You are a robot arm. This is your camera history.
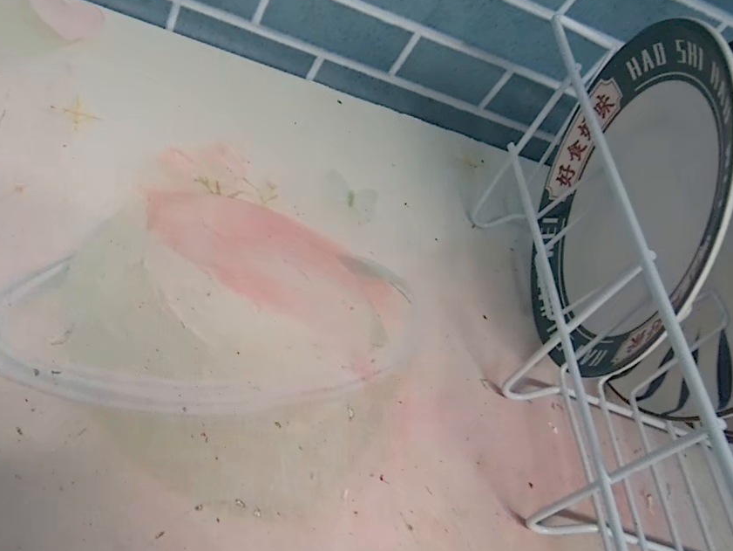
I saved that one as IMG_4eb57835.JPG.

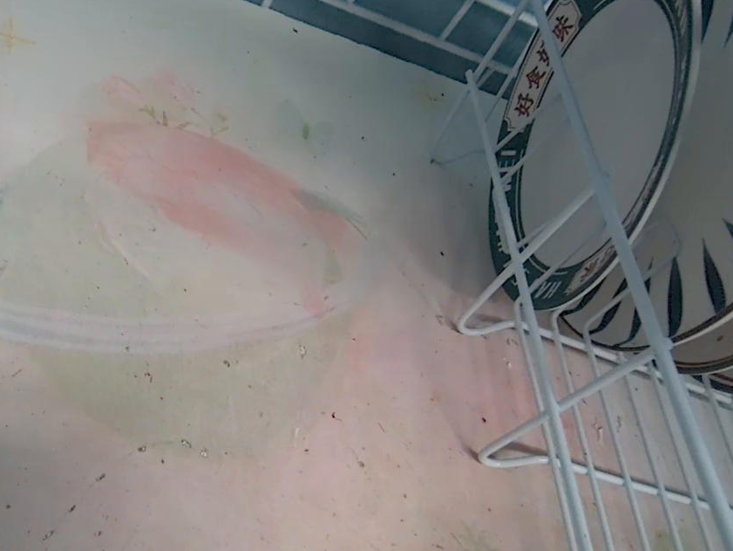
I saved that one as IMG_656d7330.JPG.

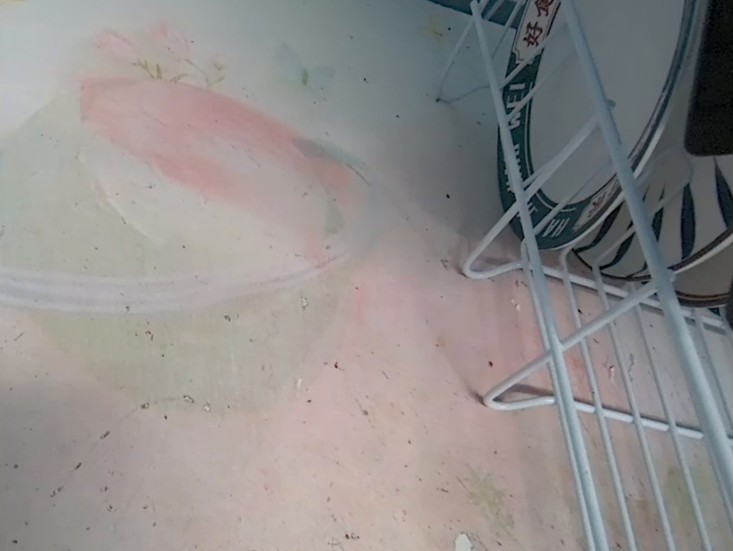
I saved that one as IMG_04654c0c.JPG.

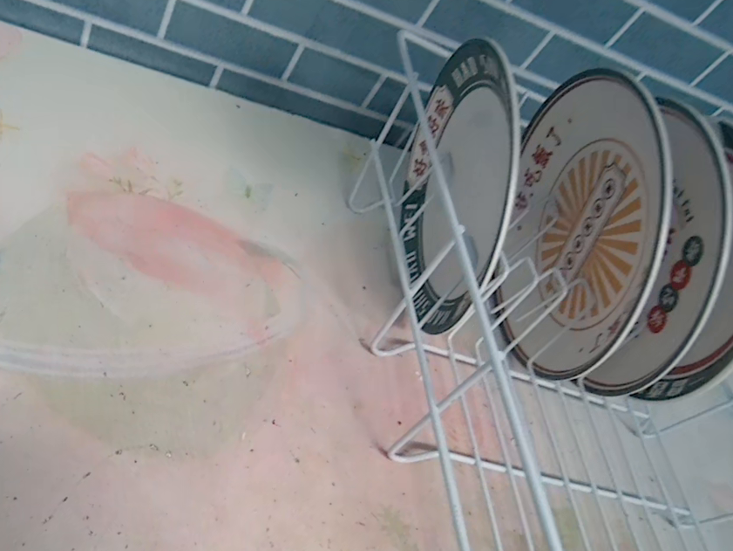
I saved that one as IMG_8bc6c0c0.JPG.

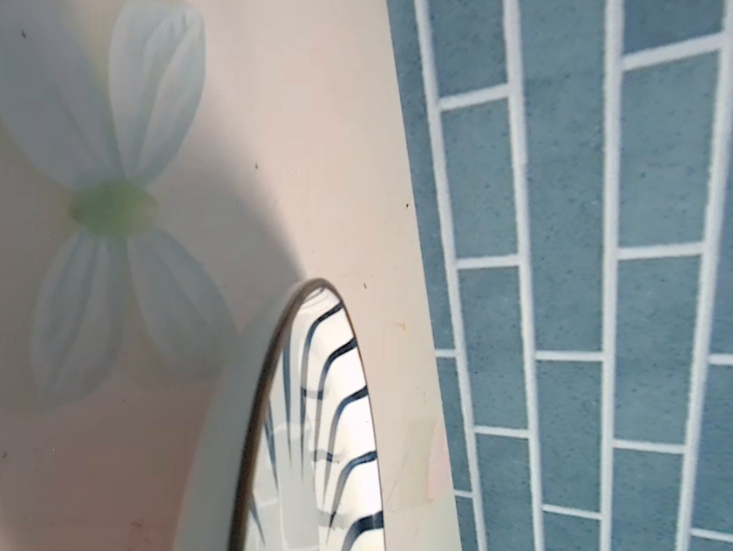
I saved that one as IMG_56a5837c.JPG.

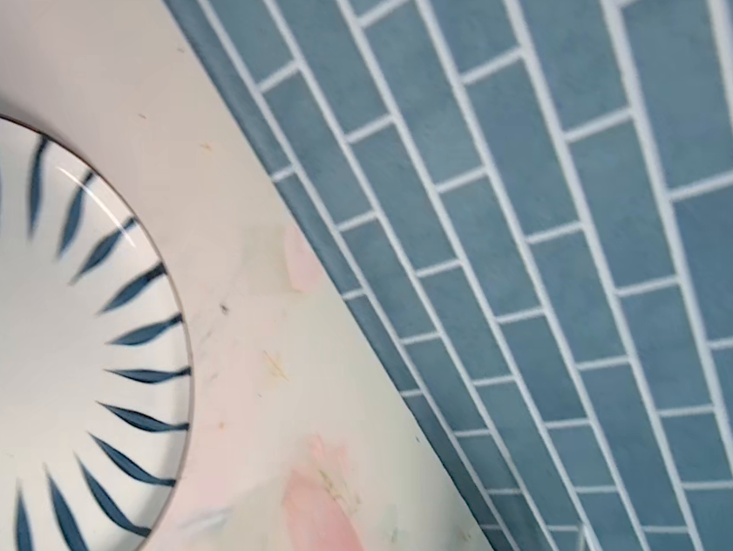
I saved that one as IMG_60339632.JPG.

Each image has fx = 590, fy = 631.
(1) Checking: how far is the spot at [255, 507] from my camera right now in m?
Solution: approximately 0.360 m
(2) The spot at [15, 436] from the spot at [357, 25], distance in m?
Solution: approximately 0.327 m
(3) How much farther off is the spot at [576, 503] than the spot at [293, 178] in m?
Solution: approximately 0.167 m
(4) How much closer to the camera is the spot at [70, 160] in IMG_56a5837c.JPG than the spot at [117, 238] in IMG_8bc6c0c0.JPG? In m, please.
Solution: 0.244 m
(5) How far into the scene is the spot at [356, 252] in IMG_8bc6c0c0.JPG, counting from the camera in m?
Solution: approximately 0.521 m
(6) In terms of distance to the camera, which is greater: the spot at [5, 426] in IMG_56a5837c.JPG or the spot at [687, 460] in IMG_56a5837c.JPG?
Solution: the spot at [687, 460] in IMG_56a5837c.JPG
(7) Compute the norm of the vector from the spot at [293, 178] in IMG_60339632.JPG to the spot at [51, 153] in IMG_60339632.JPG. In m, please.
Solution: approximately 0.249 m
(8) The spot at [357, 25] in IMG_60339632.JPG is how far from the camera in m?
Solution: approximately 0.428 m
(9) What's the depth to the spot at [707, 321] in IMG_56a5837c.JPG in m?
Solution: approximately 0.387 m
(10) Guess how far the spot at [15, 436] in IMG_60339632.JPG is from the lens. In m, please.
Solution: approximately 0.222 m
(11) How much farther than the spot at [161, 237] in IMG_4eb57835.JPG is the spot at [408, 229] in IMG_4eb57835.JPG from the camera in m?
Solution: approximately 0.132 m
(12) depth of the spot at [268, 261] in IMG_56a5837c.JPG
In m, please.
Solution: approximately 0.221 m
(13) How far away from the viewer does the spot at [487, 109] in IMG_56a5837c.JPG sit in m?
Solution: approximately 0.370 m
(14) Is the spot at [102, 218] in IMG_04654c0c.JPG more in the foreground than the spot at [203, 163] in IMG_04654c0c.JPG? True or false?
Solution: true
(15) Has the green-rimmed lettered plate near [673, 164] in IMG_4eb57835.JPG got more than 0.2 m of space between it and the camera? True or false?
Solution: true
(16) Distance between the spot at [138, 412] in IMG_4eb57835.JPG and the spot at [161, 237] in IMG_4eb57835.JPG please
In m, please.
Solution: approximately 0.108 m
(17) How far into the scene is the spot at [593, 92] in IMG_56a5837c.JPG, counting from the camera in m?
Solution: approximately 0.354 m
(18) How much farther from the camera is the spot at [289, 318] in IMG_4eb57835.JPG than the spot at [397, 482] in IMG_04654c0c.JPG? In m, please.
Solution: 0.051 m
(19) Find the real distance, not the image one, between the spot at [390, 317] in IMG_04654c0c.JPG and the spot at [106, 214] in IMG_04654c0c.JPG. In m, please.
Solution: approximately 0.166 m
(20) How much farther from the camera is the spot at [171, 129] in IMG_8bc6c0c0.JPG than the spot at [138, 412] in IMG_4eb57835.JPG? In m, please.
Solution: 0.224 m
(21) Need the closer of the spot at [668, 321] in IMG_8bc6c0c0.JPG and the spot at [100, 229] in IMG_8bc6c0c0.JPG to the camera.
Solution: the spot at [100, 229] in IMG_8bc6c0c0.JPG
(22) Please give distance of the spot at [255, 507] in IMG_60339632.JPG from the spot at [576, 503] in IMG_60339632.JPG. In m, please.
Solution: approximately 0.417 m
